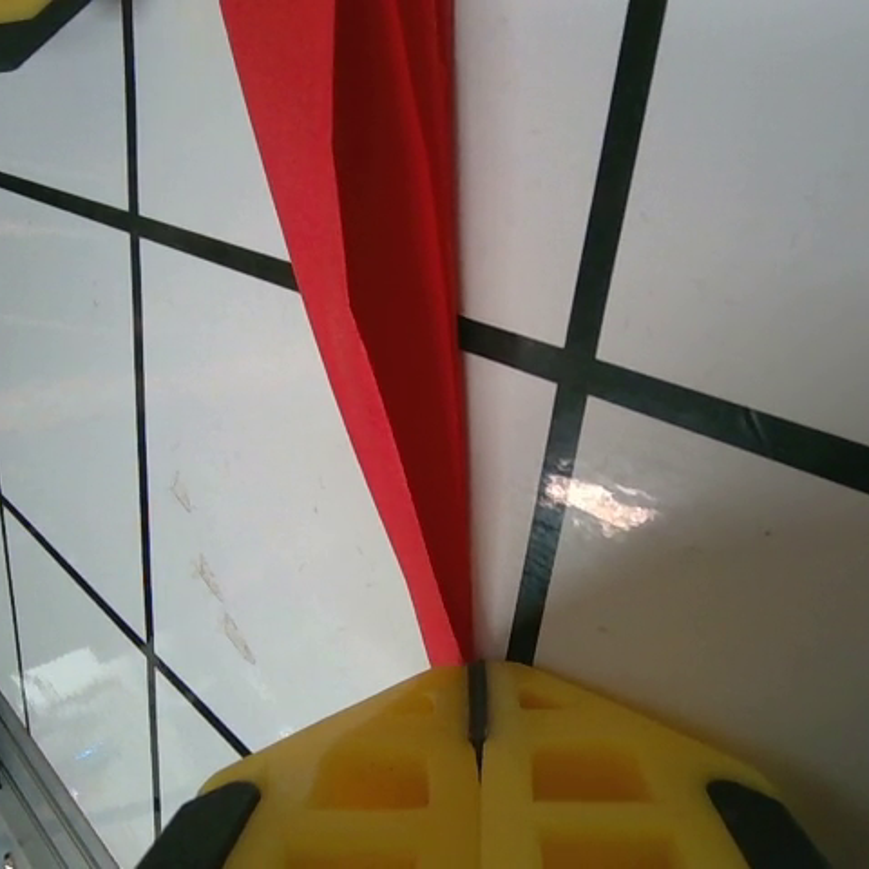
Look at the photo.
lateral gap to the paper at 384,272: left: 1 centimetre
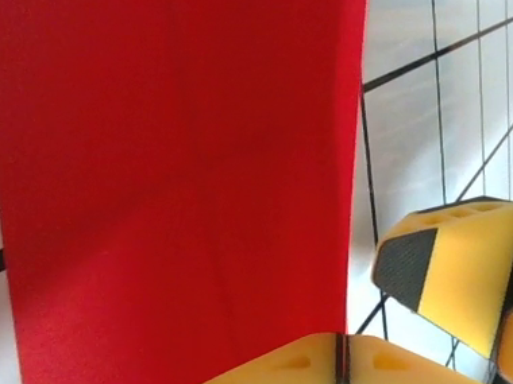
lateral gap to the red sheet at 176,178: left: 4 centimetres
